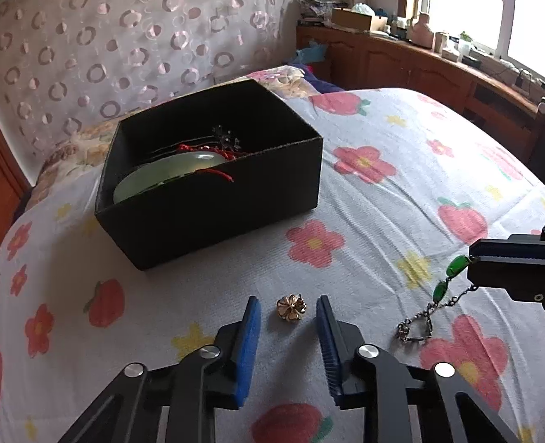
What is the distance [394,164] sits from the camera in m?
0.203

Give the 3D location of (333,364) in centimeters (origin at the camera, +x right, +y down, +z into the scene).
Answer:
(2.0, 4.7, 7.2)

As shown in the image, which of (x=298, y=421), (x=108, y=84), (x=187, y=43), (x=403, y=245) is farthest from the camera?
(x=187, y=43)

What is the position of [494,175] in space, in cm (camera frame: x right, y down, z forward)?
(23.8, -5.6, 19.4)

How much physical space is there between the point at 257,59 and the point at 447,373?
2175mm

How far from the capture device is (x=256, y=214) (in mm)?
152

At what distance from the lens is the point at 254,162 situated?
12.3cm

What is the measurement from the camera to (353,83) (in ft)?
4.884

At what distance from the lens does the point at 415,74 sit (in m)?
1.049

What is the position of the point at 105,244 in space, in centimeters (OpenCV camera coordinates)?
(-13.0, 1.5, 16.6)

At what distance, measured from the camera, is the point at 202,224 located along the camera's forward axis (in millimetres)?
140

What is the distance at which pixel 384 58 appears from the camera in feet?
3.862

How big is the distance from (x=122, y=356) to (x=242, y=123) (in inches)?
8.21

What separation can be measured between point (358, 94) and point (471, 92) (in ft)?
3.410

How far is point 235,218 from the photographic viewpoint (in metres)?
0.147

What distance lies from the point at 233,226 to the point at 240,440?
0.117 m

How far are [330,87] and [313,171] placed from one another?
42.77 inches

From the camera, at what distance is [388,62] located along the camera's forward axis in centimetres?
116.0

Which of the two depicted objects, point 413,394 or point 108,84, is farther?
point 108,84

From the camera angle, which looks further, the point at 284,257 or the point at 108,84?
the point at 108,84

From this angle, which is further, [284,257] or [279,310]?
[284,257]

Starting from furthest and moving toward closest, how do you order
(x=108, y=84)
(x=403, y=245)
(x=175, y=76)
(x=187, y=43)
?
(x=175, y=76) → (x=187, y=43) → (x=108, y=84) → (x=403, y=245)

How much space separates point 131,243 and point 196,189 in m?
0.050
